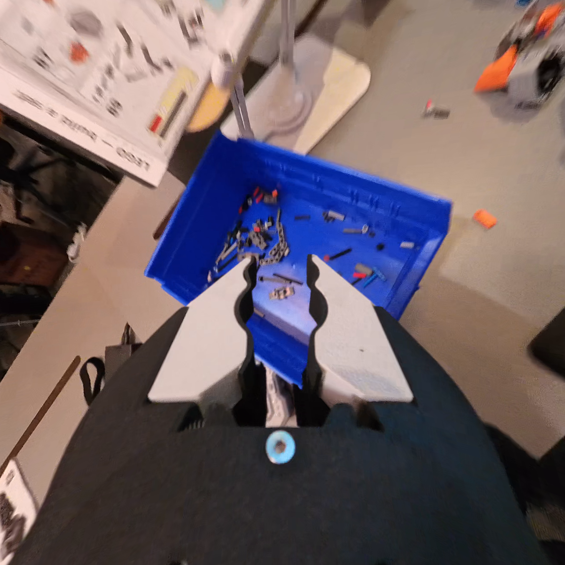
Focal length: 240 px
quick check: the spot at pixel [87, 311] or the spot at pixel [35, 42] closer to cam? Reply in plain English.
Looking at the spot at pixel [87, 311] and the spot at pixel [35, 42], the camera sits closer to the spot at pixel [35, 42].
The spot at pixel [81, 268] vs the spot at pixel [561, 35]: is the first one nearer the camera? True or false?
false
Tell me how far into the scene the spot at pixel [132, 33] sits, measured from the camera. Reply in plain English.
From the look of it, the spot at pixel [132, 33] is 19.6 cm from the camera.
